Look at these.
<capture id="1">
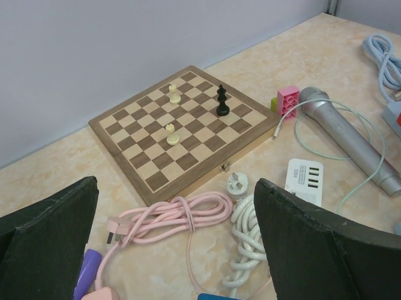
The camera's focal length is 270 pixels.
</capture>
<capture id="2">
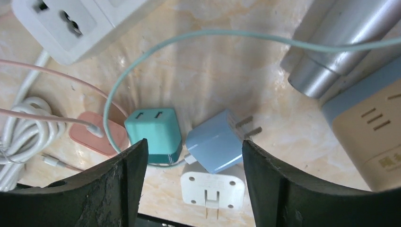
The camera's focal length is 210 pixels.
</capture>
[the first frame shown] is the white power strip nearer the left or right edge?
right
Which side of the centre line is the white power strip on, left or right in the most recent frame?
left
